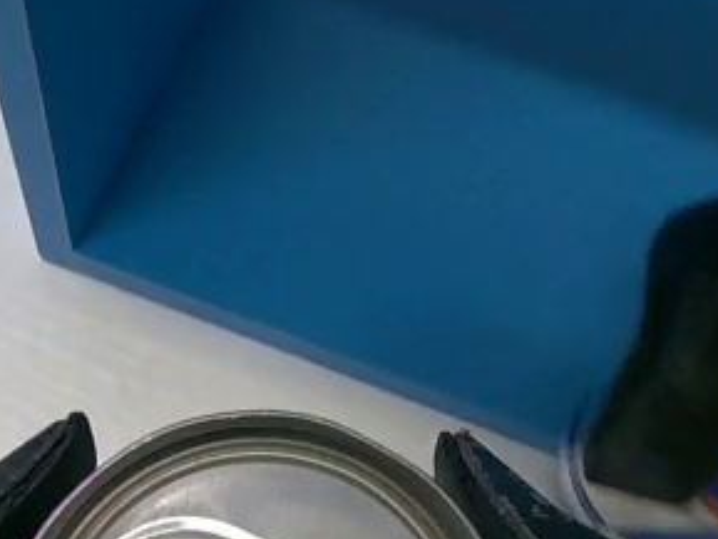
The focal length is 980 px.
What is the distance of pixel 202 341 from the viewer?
28.6 cm

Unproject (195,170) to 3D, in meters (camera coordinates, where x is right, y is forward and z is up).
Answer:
(-0.051, 0.300, 0.030)

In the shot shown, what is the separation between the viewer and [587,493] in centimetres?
28.3

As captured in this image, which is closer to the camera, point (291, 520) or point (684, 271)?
point (291, 520)

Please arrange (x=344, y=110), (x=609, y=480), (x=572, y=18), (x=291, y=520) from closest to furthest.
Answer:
(x=291, y=520) < (x=609, y=480) < (x=344, y=110) < (x=572, y=18)

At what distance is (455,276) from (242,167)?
0.074 m

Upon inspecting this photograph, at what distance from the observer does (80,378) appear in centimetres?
27.4

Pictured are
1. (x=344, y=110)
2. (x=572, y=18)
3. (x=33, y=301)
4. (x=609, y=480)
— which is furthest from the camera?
(x=572, y=18)

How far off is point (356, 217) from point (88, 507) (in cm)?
21.4

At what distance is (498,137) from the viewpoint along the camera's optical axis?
326 millimetres

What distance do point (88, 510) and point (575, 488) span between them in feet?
0.699

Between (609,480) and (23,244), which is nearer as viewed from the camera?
(609,480)

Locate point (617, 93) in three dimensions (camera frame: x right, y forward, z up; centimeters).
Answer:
(8.8, 34.4, 6.0)

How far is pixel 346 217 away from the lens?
0.302 m

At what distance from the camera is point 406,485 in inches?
3.85

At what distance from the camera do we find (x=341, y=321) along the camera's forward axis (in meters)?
0.287

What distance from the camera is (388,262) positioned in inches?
11.73

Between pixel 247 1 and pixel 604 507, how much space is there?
0.200 meters

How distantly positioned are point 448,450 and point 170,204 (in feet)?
0.585

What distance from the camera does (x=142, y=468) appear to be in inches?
3.80

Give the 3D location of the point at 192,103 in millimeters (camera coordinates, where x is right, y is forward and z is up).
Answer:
(-53, 311, 53)

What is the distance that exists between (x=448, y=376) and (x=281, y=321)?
0.168 feet

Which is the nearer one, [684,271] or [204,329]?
[684,271]
